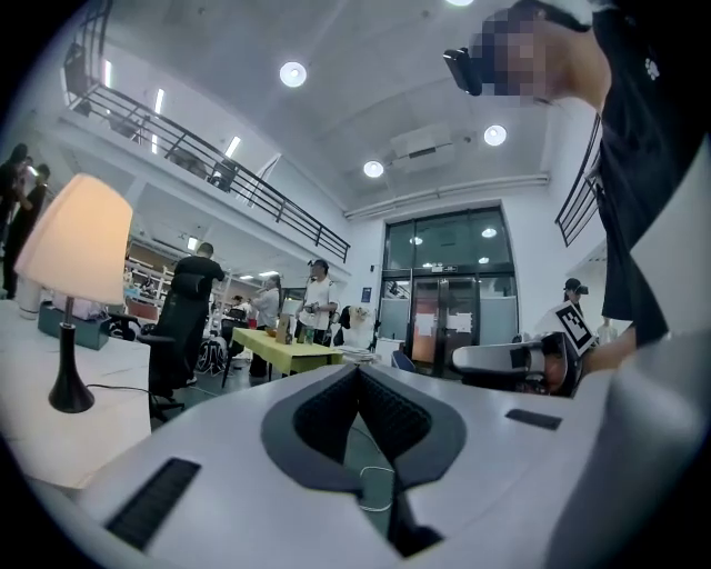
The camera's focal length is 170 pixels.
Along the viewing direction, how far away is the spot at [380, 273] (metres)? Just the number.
4.82
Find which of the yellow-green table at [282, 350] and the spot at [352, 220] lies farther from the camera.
spot at [352, 220]
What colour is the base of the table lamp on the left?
The base of the table lamp is black.
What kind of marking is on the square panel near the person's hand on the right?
A black-and-white square marker pattern
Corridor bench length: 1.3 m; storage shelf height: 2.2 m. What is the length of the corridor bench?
The corridor bench is 1.3 m long.
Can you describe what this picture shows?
It is a fisheye view from a gripper in a large, bright indoor space, with a lit table lamp on the left, several people standing around, a railed upper level and tall glass doors at the back.
